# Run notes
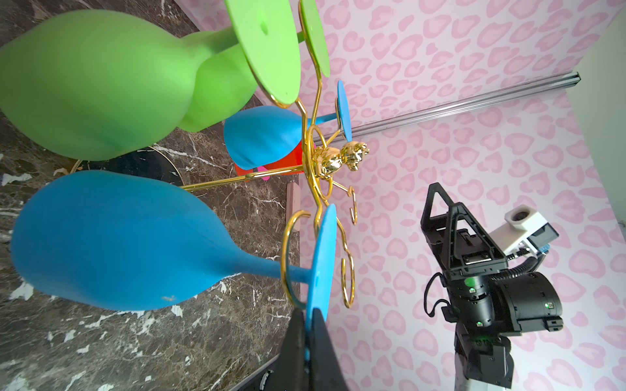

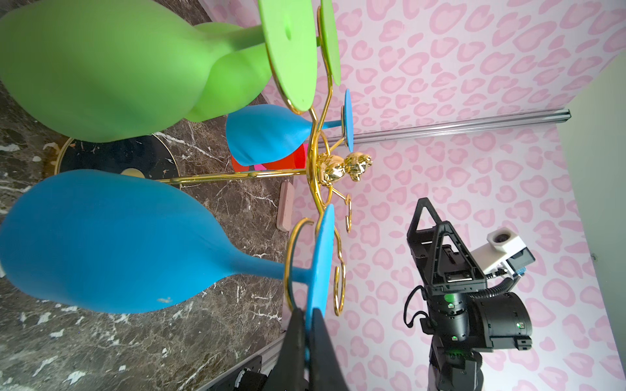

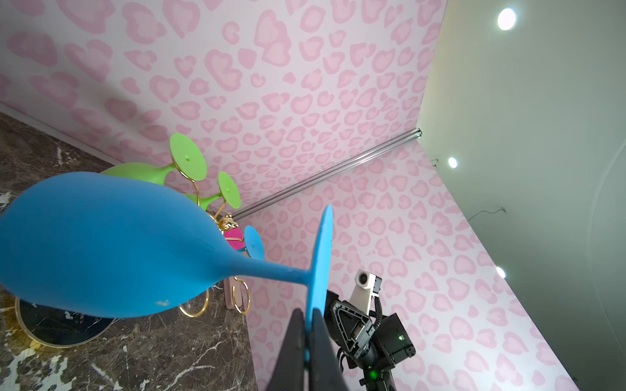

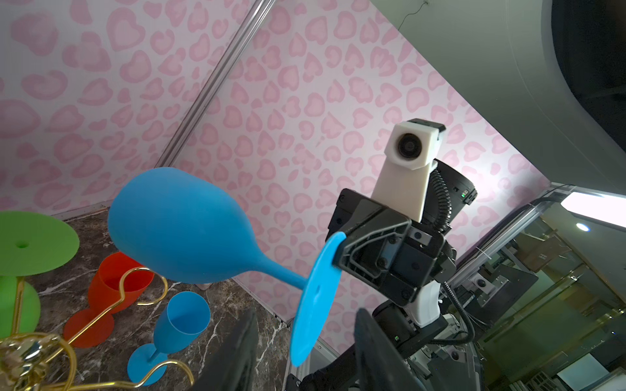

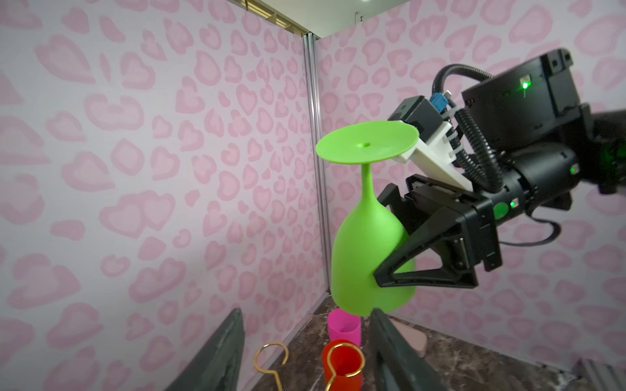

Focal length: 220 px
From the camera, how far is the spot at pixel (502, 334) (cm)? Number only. 66.6
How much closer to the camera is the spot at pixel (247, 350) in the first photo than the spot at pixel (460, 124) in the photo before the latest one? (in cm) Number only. 19.2
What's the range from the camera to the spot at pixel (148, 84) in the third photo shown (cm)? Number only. 47.7
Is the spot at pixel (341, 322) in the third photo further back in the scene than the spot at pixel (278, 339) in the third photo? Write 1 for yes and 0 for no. 0
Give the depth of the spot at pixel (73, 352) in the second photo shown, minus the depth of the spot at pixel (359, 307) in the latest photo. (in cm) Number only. 4.4
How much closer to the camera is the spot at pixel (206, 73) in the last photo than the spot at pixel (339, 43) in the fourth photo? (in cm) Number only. 16.3
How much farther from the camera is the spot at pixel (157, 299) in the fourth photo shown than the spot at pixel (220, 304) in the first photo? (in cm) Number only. 11.0
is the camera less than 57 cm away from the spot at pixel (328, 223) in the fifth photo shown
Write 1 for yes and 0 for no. 0
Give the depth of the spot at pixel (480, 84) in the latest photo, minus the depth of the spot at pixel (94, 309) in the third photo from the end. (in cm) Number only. 9.1
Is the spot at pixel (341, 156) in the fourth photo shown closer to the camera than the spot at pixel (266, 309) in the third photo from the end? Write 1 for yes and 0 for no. 1
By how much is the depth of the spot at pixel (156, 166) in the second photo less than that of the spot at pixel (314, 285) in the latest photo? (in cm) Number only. 55.5
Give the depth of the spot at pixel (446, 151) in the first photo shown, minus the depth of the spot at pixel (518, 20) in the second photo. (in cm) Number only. 30.4
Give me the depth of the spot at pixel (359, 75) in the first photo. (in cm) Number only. 68.5
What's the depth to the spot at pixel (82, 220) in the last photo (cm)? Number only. 35.1
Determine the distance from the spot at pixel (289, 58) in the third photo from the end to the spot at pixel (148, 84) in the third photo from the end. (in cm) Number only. 32.1
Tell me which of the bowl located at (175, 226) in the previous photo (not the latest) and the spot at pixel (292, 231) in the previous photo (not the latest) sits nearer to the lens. bowl located at (175, 226) in the previous photo (not the latest)
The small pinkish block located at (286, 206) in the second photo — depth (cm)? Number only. 77.9
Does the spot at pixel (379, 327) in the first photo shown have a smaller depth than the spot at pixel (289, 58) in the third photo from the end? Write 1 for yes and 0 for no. 0
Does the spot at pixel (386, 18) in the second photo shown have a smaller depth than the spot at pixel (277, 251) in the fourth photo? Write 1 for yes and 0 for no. 1
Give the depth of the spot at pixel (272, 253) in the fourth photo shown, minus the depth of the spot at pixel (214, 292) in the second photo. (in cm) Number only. 37.9
